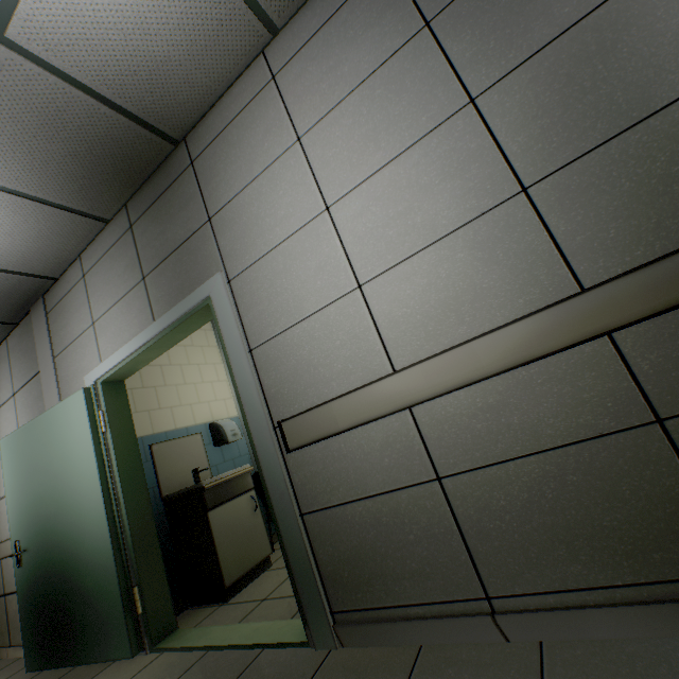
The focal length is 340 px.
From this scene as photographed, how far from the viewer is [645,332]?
1187mm

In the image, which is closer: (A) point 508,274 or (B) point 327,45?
(A) point 508,274

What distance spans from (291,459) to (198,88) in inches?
94.1

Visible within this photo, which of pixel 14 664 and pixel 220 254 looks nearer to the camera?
pixel 220 254

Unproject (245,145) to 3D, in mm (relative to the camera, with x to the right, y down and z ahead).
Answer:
(-601, -1239, 2172)

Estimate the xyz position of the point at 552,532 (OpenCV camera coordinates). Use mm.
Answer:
(814, 737, 1299)

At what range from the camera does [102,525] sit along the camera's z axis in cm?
263

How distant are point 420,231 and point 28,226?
10.0 ft

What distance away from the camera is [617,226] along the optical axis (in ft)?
4.05

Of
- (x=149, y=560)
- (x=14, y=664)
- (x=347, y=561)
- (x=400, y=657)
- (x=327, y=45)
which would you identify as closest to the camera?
(x=400, y=657)

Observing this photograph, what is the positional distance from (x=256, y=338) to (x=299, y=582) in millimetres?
1363

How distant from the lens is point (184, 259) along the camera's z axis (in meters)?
2.43

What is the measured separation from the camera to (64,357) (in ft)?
10.7

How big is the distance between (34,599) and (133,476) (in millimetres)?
1444

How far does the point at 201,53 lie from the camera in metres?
2.01

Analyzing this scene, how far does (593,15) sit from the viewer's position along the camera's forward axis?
129 cm

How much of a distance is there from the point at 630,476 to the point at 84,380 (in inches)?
150

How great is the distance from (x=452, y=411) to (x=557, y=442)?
1.31ft

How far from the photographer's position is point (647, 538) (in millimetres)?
1164

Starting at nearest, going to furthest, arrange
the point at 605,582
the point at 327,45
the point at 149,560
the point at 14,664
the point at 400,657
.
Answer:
the point at 605,582
the point at 400,657
the point at 327,45
the point at 149,560
the point at 14,664

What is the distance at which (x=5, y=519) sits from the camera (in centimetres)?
382

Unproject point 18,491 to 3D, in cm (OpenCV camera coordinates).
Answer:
(-298, 141, 315)

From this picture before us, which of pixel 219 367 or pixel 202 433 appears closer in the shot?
pixel 202 433
